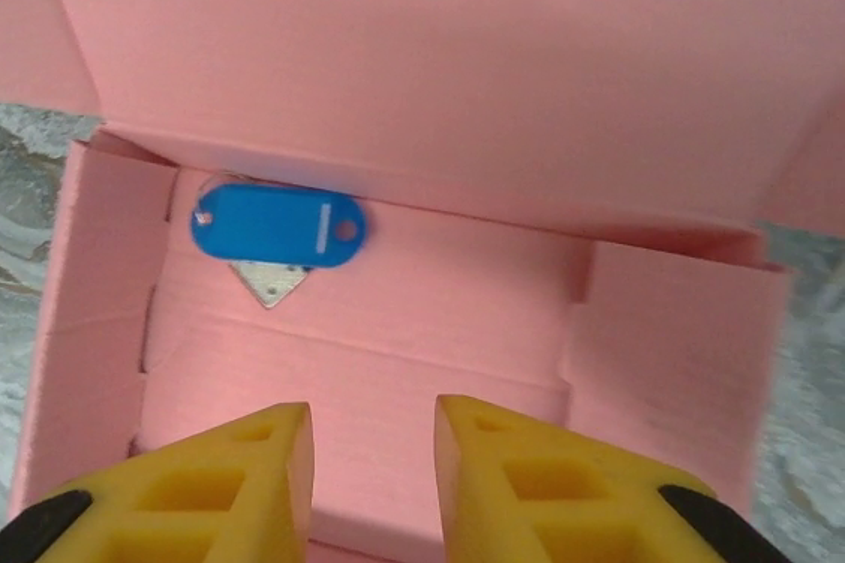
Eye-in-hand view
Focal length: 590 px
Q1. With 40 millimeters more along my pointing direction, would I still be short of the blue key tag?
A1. yep

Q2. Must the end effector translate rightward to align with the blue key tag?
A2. nope

